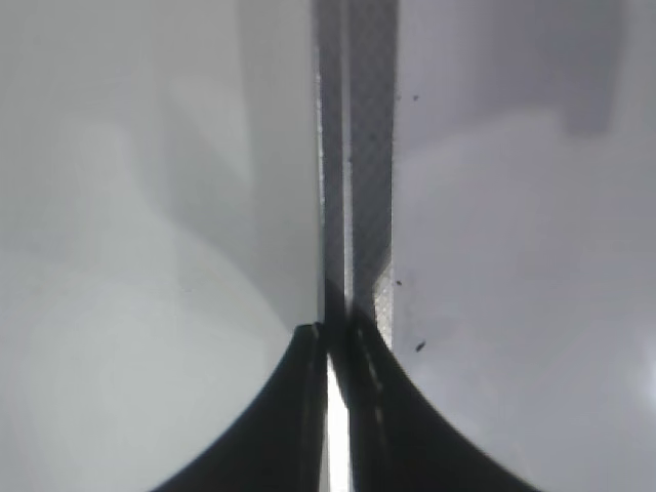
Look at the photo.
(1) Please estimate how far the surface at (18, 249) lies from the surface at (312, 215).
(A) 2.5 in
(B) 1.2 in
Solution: (A)
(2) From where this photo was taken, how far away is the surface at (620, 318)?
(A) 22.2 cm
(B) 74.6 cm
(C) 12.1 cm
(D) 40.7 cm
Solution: (C)
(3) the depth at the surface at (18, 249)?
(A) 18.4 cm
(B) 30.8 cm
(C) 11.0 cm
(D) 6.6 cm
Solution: (C)
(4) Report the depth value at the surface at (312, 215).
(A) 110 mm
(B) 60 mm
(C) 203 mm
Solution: (A)
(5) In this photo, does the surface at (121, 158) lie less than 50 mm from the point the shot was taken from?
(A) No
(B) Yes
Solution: (A)
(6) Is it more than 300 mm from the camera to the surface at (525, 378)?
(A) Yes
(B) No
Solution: (B)
